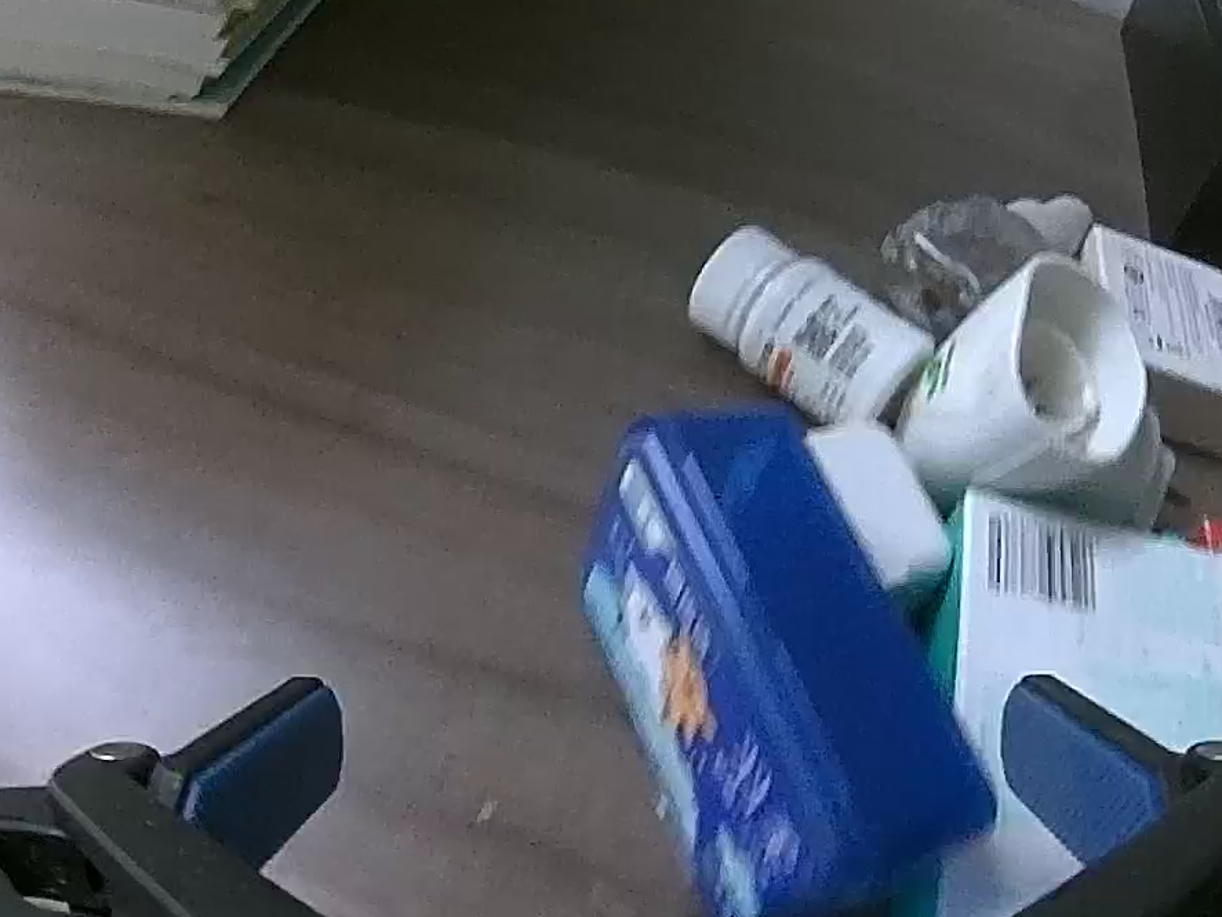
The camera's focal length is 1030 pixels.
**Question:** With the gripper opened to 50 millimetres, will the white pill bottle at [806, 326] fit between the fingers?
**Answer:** yes

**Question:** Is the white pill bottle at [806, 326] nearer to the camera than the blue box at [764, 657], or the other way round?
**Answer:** blue box

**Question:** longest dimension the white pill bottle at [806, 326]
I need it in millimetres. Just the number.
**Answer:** 60

